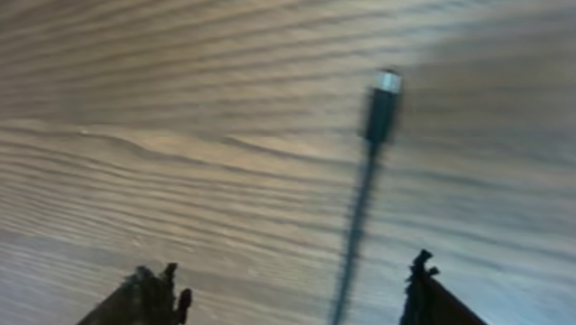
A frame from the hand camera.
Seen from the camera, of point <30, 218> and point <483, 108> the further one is point <30, 218>.
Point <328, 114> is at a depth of 211 mm.
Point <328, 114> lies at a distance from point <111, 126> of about 123 mm.
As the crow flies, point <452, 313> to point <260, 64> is 159 mm.
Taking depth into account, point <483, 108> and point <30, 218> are 271 mm apart.
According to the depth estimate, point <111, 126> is 266 mm from the camera.
